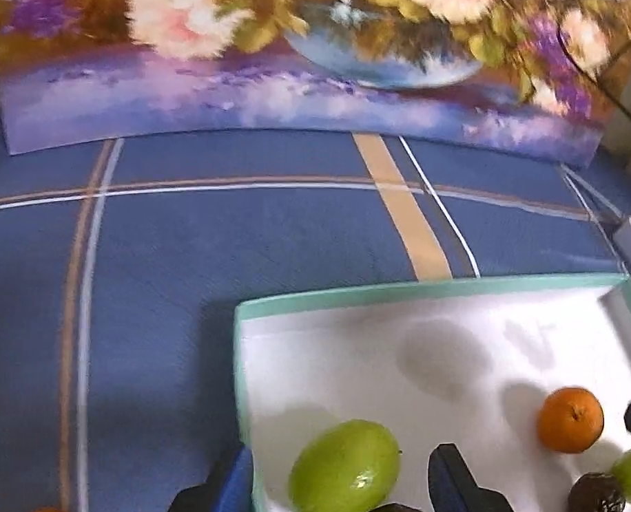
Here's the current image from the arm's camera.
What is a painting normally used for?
It is normally hung or displayed as decoration.
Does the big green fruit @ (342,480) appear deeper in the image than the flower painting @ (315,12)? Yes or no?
No
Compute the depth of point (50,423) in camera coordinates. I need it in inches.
6.5in
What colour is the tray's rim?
Pale green
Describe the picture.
A gripper reaches over a white tray holding a green fruit, an orange fruit and a dark wrinkled item, on a blue striped cloth with a flower painting behind it.
